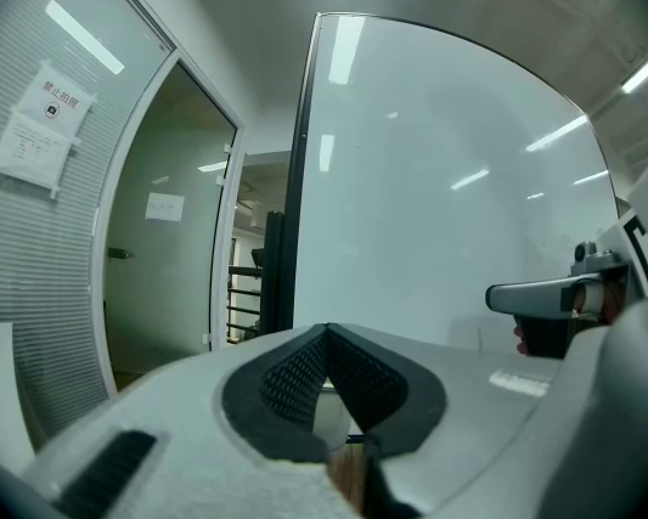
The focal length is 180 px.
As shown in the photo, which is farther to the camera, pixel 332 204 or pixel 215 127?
pixel 215 127

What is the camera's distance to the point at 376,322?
0.735 ft

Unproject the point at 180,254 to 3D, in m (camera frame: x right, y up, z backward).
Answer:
(-1.070, 0.012, -1.163)

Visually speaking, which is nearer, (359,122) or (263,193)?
(359,122)

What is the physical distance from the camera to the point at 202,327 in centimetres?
137.6

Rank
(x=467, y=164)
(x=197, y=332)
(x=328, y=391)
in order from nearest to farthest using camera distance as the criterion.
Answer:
(x=328, y=391), (x=467, y=164), (x=197, y=332)

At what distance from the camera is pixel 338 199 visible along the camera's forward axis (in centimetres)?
22.4

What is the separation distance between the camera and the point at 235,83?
107.9cm

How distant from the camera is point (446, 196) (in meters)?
0.221

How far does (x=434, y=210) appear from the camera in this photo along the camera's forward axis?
222 millimetres

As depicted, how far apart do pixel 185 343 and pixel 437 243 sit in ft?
5.776

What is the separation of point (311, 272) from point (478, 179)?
286 millimetres

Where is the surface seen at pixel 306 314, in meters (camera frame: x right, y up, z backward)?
(-0.021, -0.068, -0.224)

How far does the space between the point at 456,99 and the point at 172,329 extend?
184.7cm

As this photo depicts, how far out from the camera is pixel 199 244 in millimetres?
1302

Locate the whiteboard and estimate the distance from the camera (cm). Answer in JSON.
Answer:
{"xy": [438, 196], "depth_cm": 22.1}

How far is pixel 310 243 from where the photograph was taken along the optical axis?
0.224 m

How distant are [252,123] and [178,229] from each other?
126.0cm
